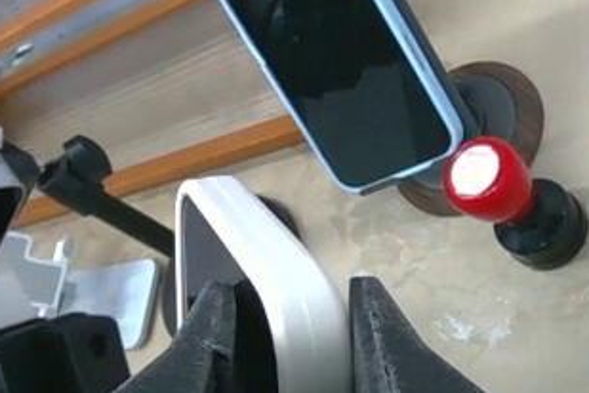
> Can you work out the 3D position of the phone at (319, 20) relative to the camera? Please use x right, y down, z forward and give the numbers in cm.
(0.5, -8.9, 39.0)
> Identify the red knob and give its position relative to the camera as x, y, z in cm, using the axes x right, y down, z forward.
(7.6, -1.6, 35.3)
